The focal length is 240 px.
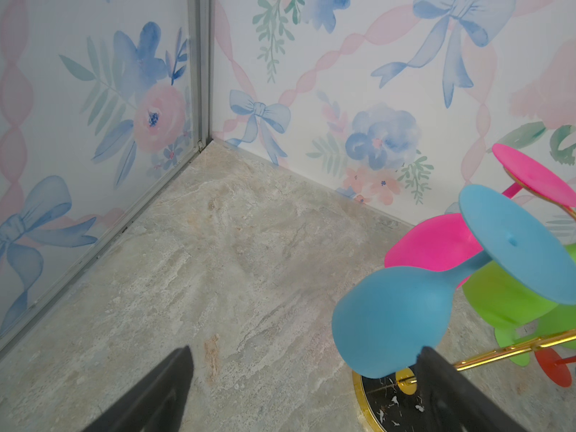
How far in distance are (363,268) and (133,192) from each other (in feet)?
1.53

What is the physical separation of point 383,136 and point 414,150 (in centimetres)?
7.3

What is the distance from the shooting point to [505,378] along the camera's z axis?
407 mm

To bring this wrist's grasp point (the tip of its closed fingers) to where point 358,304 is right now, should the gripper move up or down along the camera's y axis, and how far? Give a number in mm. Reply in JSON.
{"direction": "down", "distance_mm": 20}

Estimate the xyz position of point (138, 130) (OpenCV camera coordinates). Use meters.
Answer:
(-0.253, -0.135, 0.435)

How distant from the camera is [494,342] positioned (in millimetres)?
447

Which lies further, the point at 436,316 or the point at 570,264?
the point at 436,316

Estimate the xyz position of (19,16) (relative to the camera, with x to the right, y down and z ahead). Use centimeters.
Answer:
(-23.7, -16.6, 23.7)

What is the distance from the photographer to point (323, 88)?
0.49 metres

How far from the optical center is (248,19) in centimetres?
45.3

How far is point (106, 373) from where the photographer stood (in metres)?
0.29

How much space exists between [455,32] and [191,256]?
0.55 m

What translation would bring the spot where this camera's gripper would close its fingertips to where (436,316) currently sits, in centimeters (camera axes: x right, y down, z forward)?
(10.3, 1.5, 7.5)

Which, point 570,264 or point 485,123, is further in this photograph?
point 485,123

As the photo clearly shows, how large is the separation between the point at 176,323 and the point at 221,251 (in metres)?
0.12

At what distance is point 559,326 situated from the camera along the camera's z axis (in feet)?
1.20

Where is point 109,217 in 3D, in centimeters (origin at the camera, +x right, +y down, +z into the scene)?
(-30.6, 0.4, 44.1)

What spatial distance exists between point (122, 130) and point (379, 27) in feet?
1.47

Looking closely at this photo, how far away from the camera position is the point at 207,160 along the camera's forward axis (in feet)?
1.80

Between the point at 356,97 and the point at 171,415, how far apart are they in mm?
520

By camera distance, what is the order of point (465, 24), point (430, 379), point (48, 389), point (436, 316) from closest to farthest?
point (430, 379), point (436, 316), point (48, 389), point (465, 24)

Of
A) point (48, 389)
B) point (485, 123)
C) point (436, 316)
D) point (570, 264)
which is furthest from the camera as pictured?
point (485, 123)

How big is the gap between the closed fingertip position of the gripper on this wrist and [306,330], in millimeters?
307

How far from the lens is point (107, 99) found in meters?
0.36

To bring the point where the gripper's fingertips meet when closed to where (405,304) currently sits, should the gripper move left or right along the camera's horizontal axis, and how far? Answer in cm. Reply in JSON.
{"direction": "right", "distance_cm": 8.3}

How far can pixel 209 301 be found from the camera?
0.37 meters

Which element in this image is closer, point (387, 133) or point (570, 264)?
point (570, 264)
